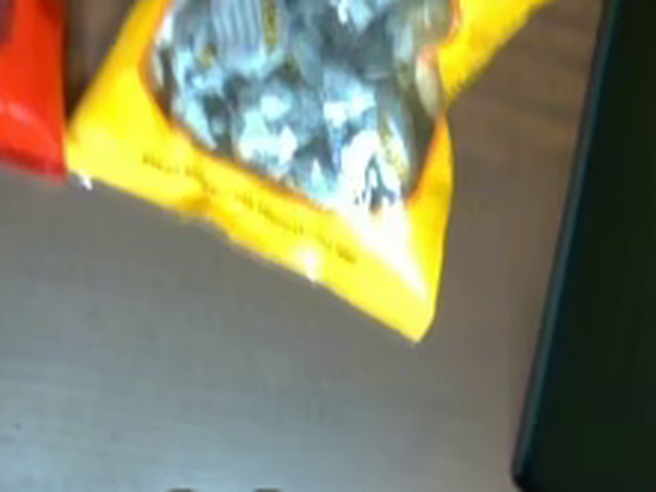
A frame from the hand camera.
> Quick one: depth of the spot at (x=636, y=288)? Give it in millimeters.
247
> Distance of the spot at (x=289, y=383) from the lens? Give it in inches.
11.2
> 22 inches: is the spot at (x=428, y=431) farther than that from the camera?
No.
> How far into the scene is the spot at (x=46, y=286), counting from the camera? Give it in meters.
0.271
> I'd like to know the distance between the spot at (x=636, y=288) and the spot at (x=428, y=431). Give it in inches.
3.1
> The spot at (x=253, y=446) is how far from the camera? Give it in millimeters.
286
